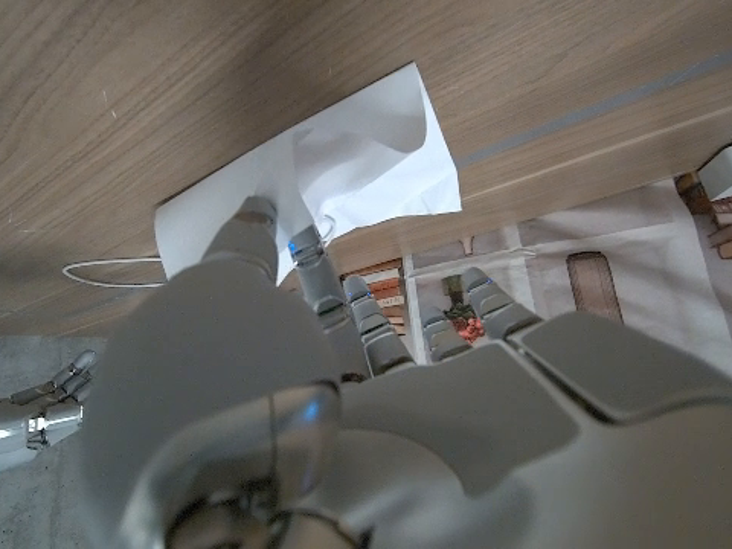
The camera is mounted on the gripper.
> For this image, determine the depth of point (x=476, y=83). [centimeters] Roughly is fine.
Around 27 centimeters
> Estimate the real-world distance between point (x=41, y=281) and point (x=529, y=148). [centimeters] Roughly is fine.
Around 68 centimeters
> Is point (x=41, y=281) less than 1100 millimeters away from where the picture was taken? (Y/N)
Y
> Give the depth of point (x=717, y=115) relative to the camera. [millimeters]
Around 389 millimeters
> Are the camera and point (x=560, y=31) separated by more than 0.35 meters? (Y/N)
N
